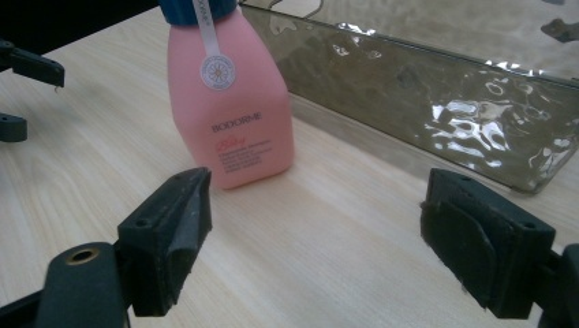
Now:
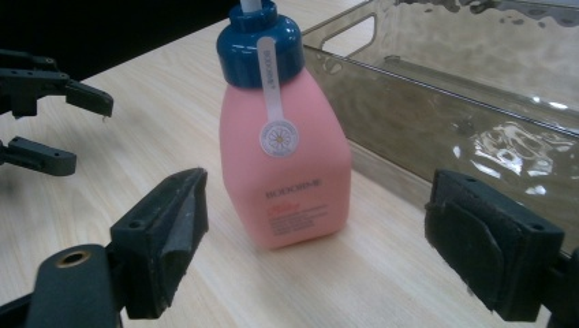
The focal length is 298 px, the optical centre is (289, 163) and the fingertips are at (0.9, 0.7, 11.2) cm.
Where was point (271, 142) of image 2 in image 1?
[210, 76]
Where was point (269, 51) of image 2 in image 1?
out of view
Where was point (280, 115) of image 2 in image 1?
[217, 50]
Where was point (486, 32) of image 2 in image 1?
out of view
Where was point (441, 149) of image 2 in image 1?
[383, 97]
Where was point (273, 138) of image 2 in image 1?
[212, 72]
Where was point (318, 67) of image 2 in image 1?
[265, 28]
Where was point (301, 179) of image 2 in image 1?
[242, 112]
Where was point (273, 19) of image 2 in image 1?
out of view
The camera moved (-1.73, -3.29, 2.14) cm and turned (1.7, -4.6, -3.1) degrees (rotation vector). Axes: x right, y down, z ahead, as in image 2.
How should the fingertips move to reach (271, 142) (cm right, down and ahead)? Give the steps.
In image 1: (210, 76)
Lens distortion: small
With the camera's turn undone = (210, 76) rotated by (-1.7, 4.6, 3.1) degrees = (240, 84)
Shift in y = 84 - 142 = -58 px
Pixels from centre = 84 - 163 = -79 px
Depth = (focal length × move down - pixels from centre × move ahead) / shift = (298 × (-3.29) - (-79) × 2.14) / (-58) = (-980.42 - (-169.06)) / (-58) = -811.36 / (-58) = 14.0 cm
Right of the camera = (x - centre x) × depth / focal length = (271 - 289) × 14.0 / 298 = -0.8 cm
Down from the camera = (y - centre y) × depth / focal length = (142 - 163) × 14.0 / 298 = -1.0 cm
Offset = (right, down, depth) - fingertips = (-0.8, -1.0, 14.0) - (0.9, 0.7, 11.2) = (-1.7, -1.7, 2.8) cm
Between the fingers? no
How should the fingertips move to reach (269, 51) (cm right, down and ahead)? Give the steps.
In image 1: out of view, so can't triangulate
Depth by eye ≈ 11.7 cm
Right of the camera = (x - centre x) × depth / focal length = (269 - 289) × 11.7 / 298 = -0.8 cm
Down from the camera = (y - centre y) × depth / focal length = (51 - 163) × 11.7 / 298 = -4.4 cm
Offset = (right, down, depth) - fingertips = (-0.8, -4.4, 11.7) - (0.9, 0.7, 11.2) = (-1.7, -5.1, 0.5) cm
Between the fingers? no
